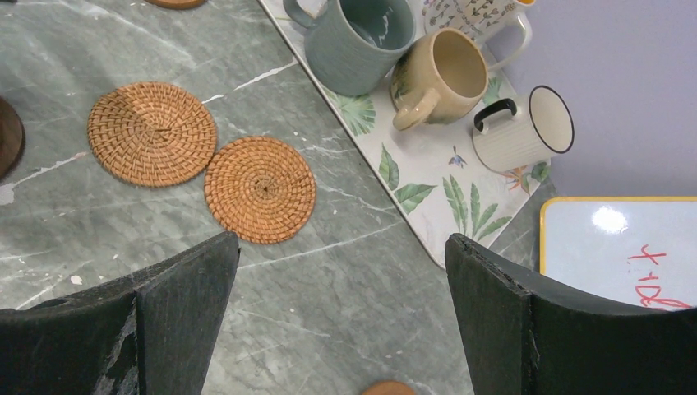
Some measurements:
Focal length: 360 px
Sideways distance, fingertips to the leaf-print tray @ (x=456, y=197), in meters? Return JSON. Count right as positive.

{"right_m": 0.14}

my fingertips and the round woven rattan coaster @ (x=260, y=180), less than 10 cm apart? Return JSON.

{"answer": false}

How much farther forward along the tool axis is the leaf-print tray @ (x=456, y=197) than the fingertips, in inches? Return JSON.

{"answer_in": 8}

